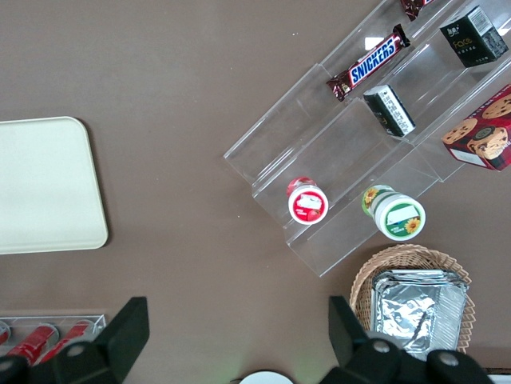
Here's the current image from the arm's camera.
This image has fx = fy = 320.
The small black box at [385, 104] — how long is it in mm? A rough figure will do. 78
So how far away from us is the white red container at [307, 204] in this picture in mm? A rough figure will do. 387
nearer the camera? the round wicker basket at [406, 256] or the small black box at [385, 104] small black box
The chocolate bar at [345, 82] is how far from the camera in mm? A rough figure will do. 486
